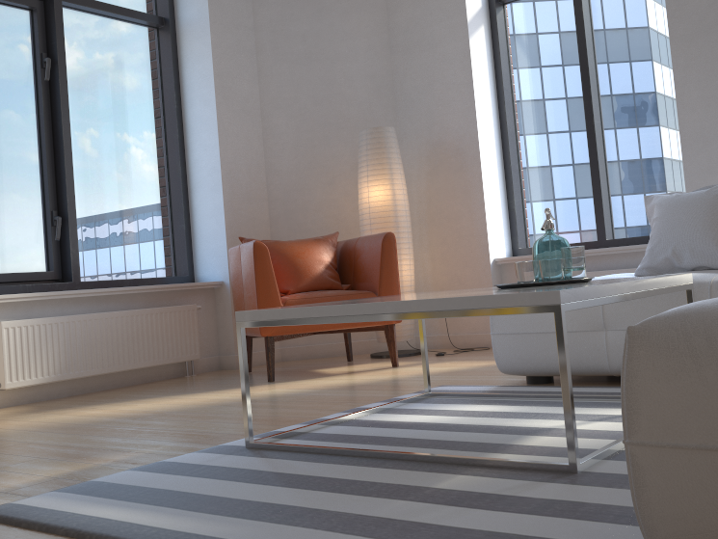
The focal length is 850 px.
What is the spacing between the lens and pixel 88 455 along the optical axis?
2859mm

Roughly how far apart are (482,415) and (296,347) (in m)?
3.20

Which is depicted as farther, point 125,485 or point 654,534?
point 125,485

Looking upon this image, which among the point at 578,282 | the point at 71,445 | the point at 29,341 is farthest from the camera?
the point at 29,341

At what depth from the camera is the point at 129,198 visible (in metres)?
5.69

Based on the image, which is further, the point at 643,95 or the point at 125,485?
the point at 643,95

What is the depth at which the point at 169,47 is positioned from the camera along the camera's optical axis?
5940 mm

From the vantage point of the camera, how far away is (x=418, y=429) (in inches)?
111

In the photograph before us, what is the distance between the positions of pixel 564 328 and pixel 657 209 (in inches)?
91.3

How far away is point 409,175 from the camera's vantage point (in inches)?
245

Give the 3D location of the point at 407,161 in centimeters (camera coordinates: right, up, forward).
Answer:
(35, 79, 623)

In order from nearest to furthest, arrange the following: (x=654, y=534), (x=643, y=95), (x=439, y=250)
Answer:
1. (x=654, y=534)
2. (x=643, y=95)
3. (x=439, y=250)

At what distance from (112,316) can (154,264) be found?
888 millimetres

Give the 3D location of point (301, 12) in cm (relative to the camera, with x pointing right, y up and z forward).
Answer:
(-42, 189, 619)

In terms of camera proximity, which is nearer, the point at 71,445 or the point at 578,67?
the point at 71,445

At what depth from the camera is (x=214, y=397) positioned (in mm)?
4229

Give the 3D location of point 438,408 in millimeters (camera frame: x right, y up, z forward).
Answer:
(294, -519, 3247)

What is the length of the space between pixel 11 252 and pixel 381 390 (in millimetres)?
2434

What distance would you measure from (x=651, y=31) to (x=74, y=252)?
395 centimetres

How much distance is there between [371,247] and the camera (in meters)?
5.11

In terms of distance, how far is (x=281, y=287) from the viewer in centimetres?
508

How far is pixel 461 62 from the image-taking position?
5939 millimetres

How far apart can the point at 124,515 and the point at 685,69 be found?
4319 millimetres
